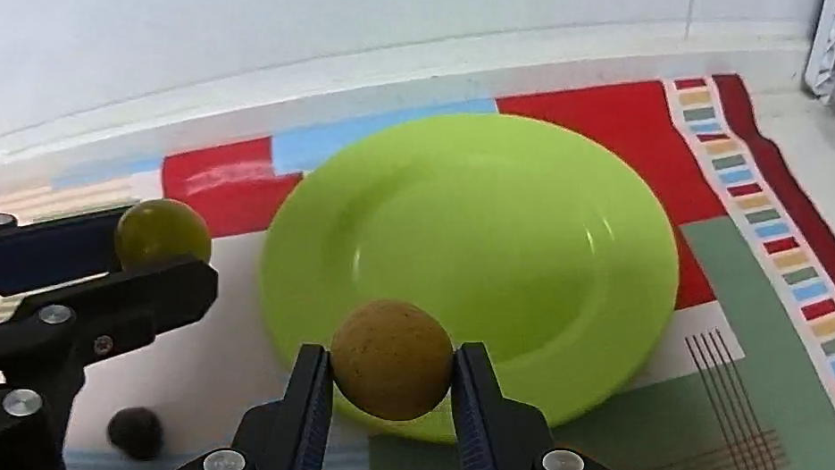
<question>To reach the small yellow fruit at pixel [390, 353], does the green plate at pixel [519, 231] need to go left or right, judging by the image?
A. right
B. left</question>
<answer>B. left</answer>
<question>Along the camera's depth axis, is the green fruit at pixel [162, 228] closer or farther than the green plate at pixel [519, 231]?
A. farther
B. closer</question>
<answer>B. closer</answer>
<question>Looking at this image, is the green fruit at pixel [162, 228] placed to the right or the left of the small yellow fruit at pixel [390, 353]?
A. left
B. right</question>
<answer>A. left</answer>
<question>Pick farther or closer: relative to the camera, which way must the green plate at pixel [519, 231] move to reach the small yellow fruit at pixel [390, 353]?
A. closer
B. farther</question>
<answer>A. closer</answer>
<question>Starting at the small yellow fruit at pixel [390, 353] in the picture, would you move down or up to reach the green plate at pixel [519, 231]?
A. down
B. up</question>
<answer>B. up</answer>
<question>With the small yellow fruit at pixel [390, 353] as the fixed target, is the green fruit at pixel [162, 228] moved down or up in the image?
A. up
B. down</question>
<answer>B. down</answer>
